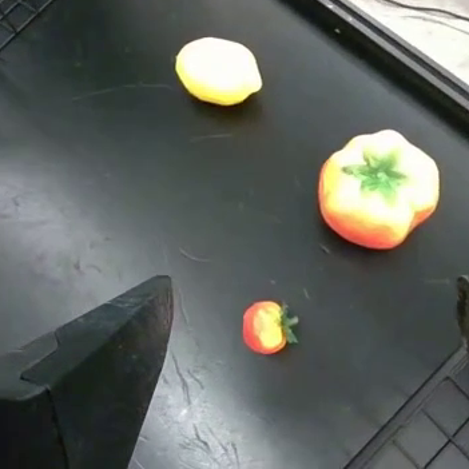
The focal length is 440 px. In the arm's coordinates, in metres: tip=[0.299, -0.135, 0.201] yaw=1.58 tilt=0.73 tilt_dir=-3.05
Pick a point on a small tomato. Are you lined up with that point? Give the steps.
Small tomato: pixel (265, 326)
Going straight down, the gripper lands at: (322, 363)
Error right in the image ≈ -0.037 m
Error up in the image ≈ 0.020 m
Image right, in the arm's axes = (cos(yaw), sin(yaw)) = (cos(1.58), sin(1.58)) = (-0.009, 1.000)
Image up, in the arm's axes = (-sin(yaw), cos(yaw)) = (-1.000, -0.009)
Move = error right × image right + error up × image up = -0.037 × (-0.009, 1.000) + 0.020 × (-1.000, -0.009) = (-0.020, -0.037) m
Goal = tip + move = (0.299, -0.135) + (-0.020, -0.037) = (0.279, -0.172) m
Length of the move = √((-0.020)² + (-0.037)²) = 0.042 m
Lined up (within 0.02 m)? 0.042 ≥ 0.02, so no
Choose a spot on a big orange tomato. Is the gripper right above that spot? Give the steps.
Big orange tomato: pixel (378, 189)
Going straight down, the gripper lands at: (322, 363)
Error right in the image ≈ 0.038 m
Error up in the image ≈ 0.101 m
Image right, in the arm's axes = (cos(yaw), sin(yaw)) = (cos(1.58), sin(1.58)) = (-0.009, 1.000)
Image up, in the arm's axes = (-sin(yaw), cos(yaw)) = (-1.000, -0.009)
Move = error right × image right + error up × image up = 0.038 × (-0.009, 1.000) + 0.101 × (-1.000, -0.009) = (-0.101, 0.037) m
Goal = tip + move = (0.299, -0.135) + (-0.101, 0.037) = (0.198, -0.098) m
Length of the move = √((-0.101)² + 0.037²) = 0.108 m
Lined up (within 0.02 m)? 0.108 ≥ 0.02, so no
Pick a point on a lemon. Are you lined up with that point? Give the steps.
Lemon: pixel (218, 70)
Going straight down, the gripper lands at: (322, 363)
Error right in the image ≈ -0.074 m
Error up in the image ≈ 0.212 m
Image right, in the arm's axes = (cos(yaw), sin(yaw)) = (cos(1.58), sin(1.58)) = (-0.009, 1.000)
Image up, in the arm's axes = (-sin(yaw), cos(yaw)) = (-1.000, -0.009)
Move = error right × image right + error up × image up = -0.074 × (-0.009, 1.000) + 0.212 × (-1.000, -0.009) = (-0.211, -0.076) m
Goal = tip + move = (0.299, -0.135) + (-0.211, -0.076) = (0.088, -0.211) m
Length of the move = √((-0.211)² + (-0.076)²) = 0.224 m
Lined up (within 0.02 m)? 0.224 ≥ 0.02, so no
